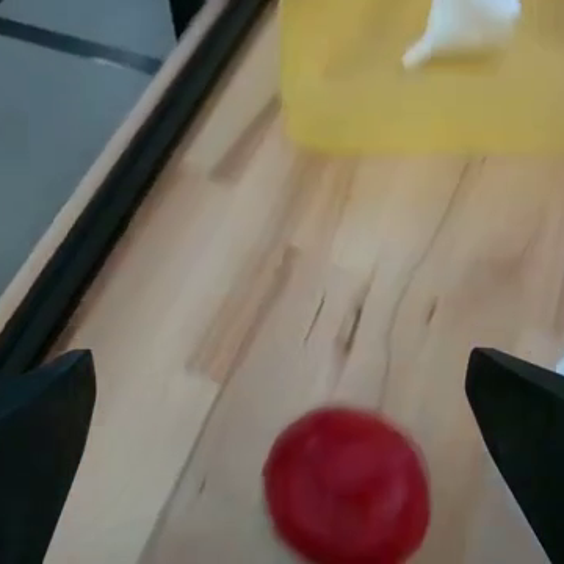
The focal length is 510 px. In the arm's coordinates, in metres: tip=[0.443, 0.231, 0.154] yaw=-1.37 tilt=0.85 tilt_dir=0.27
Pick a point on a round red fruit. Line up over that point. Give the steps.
Round red fruit: pixel (345, 481)
Going straight down, the gripper lands at: (281, 461)
Gap right in the image ≈ 0.024 m
Gap up in the image ≈ -0.009 m
Image right, in the arm's axes = (cos(yaw), sin(yaw)) = (cos(-1.37), sin(-1.37)) = (0.199, -0.980)
Image up, in the arm's axes = (-sin(yaw), cos(yaw)) = (0.980, 0.199)
Move = gap right * image right + gap up * image up = 0.024 * (0.199, -0.980) + (-0.009) * (0.980, 0.199) = (-0.004, -0.025) m
Goal = tip + move = (0.443, 0.231) + (-0.004, -0.025) = (0.439, 0.206) m
Length of the move = sqrt((-0.004)^2 + (-0.025)^2) = 0.025 m
Lined up before moving (within 0.02 m)? 0.025 >= 0.02, so no
